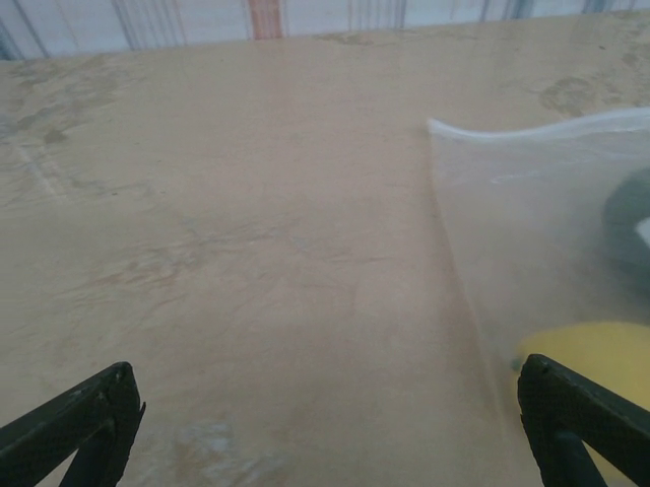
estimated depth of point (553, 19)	38.3 centimeters
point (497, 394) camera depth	15.9 centimeters
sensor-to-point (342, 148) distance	26.3 centimeters
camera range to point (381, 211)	22.5 centimeters
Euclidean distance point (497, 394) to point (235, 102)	26.2 centimeters
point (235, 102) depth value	30.5 centimeters
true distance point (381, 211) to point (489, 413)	11.5 centimeters
